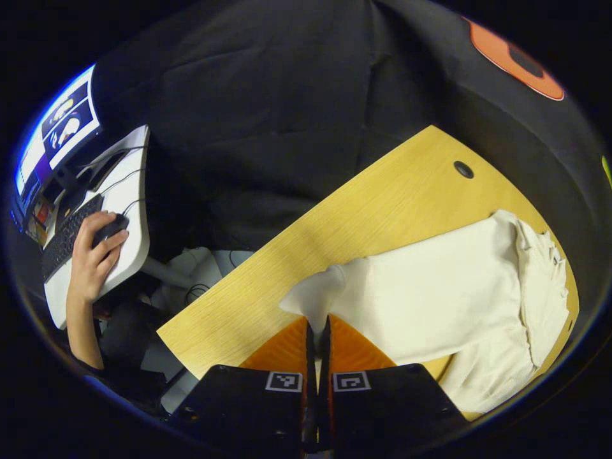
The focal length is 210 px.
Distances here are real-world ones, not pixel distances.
The vector from the point at <459, 325> to the point at <340, 254> has a length of 18.7 cm.
Along the camera's viewing axis, the point at <454, 361> is 14.4 cm out.
For the point at <280, 366> versus the point at <488, 260>, closer to the camera is the point at <280, 366>.
From where the picture was taken, the point at <383, 233> is about 24.5 cm away.
Going straight from the point at <280, 366> to the point at <327, 265> covers 15.3 cm.
distance from the point at <454, 361> to the point at <488, 260> is roughly 17.2 cm
The distance between the camera and the point at <459, 325> comes out to 16.8 cm.
The z-distance from the camera to the point at <340, 254> is 23.1 cm.
